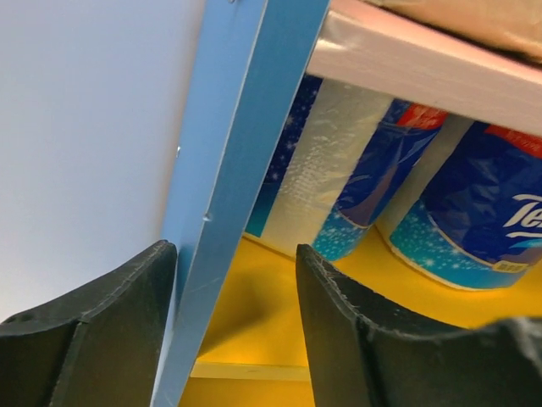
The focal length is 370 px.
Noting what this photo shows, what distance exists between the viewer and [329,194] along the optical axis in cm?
17.3

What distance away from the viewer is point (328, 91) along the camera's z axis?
14.4 centimetres

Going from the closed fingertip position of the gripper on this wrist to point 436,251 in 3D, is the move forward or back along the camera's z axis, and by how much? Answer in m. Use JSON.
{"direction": "forward", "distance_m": 0.070}

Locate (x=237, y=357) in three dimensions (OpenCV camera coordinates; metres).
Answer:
(-0.014, 0.063, 0.149)

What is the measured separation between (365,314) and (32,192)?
10.40 inches

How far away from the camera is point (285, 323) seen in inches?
6.68

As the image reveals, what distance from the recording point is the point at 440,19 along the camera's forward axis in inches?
3.69

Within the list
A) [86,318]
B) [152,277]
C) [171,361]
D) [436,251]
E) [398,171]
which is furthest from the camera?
[436,251]

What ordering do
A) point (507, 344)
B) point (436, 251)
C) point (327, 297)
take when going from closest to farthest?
point (507, 344)
point (327, 297)
point (436, 251)

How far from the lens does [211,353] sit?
0.147 meters

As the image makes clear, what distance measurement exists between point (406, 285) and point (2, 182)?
0.272 m

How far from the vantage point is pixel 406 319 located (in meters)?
0.075

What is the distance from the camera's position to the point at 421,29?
0.092m

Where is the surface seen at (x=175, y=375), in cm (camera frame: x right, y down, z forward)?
(-3.8, 6.9, 14.4)

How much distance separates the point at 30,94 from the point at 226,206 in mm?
192

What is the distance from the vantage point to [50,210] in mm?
268

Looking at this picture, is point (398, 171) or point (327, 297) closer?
point (327, 297)

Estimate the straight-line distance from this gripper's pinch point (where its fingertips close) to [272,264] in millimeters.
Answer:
51

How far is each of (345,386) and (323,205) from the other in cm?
10.9

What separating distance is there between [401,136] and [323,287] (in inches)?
3.69

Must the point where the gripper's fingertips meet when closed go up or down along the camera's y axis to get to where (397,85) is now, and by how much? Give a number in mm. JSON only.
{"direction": "up", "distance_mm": 45}

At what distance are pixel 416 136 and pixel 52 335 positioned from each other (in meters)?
0.158

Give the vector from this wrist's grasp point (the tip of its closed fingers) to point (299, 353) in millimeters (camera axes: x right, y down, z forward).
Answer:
(28, 47, 12)

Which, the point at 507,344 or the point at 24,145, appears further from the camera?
the point at 24,145

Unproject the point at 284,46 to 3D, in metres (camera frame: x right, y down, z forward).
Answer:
(0.002, -0.028, 0.067)

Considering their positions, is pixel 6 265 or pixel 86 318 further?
pixel 6 265

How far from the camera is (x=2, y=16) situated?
0.181m
